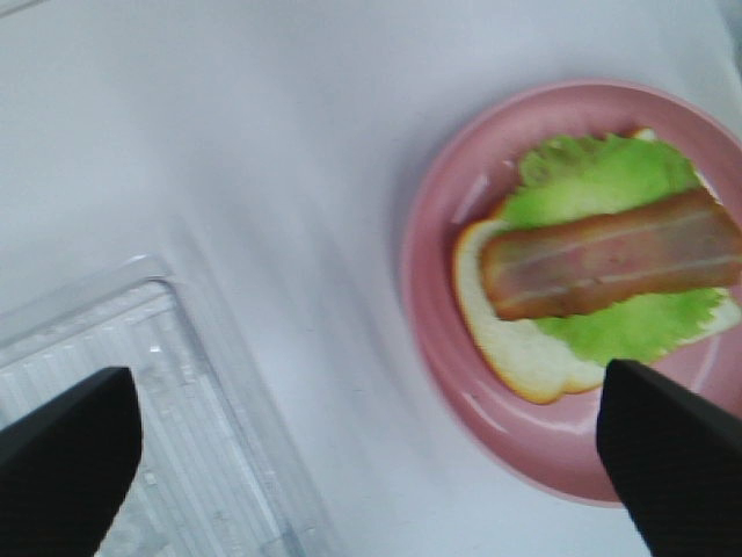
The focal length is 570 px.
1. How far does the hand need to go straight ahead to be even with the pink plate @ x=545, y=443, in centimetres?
14.6 centimetres.
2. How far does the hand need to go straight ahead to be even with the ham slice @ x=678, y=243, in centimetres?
16.8 centimetres.
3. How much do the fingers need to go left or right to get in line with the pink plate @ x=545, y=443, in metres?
I'd say 0.096 metres to the right.
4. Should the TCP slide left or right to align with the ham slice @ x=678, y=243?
From what I can see, right.
